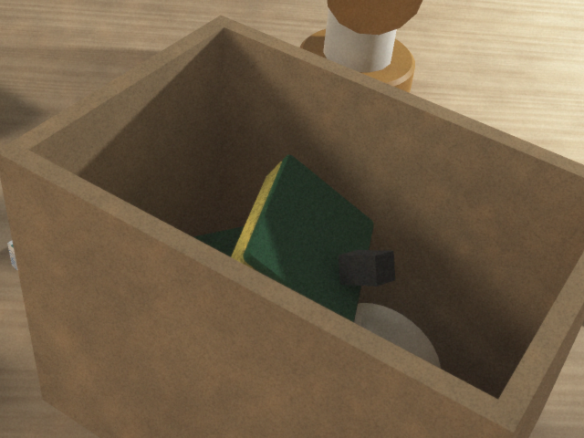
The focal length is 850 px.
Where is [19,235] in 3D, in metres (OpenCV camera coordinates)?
(-0.157, 0.010, 0.494)

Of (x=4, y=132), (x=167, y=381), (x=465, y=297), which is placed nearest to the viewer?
(x=167, y=381)

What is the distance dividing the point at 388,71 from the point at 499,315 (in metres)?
0.397

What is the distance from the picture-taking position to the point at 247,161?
0.636 metres

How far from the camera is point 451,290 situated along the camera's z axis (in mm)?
590

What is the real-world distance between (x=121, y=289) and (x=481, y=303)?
25.2 cm

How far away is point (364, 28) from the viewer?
0.846m

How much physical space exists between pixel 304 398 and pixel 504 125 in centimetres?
56.8

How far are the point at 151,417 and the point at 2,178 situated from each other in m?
0.171

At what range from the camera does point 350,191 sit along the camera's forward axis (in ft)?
1.944

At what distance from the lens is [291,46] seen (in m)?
0.566

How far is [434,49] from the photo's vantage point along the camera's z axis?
1016 millimetres

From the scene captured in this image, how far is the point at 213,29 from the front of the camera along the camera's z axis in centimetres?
57.3

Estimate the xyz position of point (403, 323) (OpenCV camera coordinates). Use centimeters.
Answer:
(7.3, 6.8, 55.4)

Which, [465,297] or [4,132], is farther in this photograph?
[4,132]

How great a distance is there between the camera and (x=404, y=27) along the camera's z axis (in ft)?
3.444

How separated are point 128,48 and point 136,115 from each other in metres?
0.454

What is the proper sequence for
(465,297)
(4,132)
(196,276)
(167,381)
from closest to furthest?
(196,276), (167,381), (465,297), (4,132)

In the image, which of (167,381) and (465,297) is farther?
(465,297)

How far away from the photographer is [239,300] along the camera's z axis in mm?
407

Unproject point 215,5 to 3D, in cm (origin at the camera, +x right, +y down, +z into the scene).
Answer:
(-9.4, -26.3, 105.1)

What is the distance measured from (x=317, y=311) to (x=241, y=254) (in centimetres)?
8.3
